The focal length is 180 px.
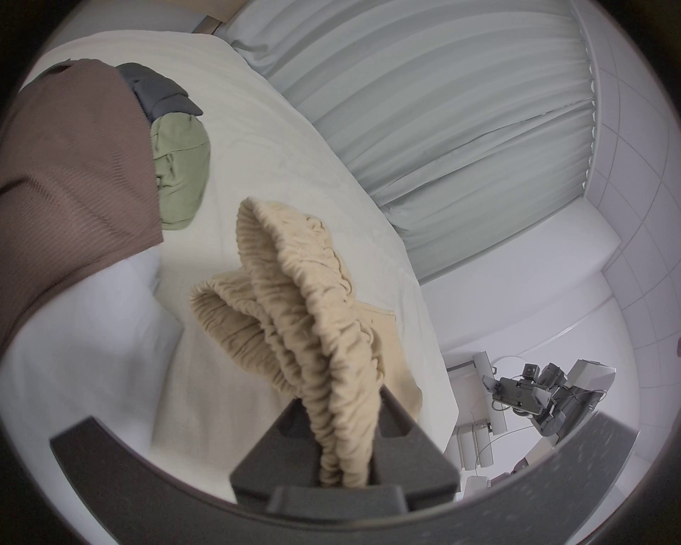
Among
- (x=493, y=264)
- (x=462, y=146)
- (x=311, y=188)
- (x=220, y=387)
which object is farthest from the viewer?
(x=493, y=264)

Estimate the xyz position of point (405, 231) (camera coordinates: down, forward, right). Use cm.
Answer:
(-36.7, 156.4, 58.1)

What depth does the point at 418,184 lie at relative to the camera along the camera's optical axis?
45.85 inches

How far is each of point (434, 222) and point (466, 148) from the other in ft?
2.172

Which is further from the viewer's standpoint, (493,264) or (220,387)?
(493,264)

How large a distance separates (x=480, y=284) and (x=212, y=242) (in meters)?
2.302

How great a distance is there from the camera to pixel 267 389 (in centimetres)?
15.0

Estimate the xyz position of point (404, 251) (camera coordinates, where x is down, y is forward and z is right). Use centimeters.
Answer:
(-17.4, 141.8, 51.2)

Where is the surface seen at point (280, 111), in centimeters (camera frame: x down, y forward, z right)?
(-57.9, 51.1, -21.6)

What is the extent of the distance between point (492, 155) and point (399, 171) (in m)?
0.740

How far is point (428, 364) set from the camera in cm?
62.4

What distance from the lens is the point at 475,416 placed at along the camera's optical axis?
5.306 feet

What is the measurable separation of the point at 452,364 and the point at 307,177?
2.713m

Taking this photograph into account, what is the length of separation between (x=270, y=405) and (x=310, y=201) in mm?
374

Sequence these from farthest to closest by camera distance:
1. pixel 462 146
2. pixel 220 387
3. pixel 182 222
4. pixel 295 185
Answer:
pixel 462 146 > pixel 295 185 > pixel 182 222 > pixel 220 387

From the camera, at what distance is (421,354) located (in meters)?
0.580

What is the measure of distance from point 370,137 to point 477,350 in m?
2.633

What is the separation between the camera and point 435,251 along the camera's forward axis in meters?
1.762

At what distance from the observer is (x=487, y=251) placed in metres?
1.761

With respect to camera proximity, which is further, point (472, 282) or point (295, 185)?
point (472, 282)

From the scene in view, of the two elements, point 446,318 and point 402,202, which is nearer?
point 402,202

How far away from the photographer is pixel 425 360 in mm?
605

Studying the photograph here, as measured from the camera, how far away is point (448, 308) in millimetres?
1876
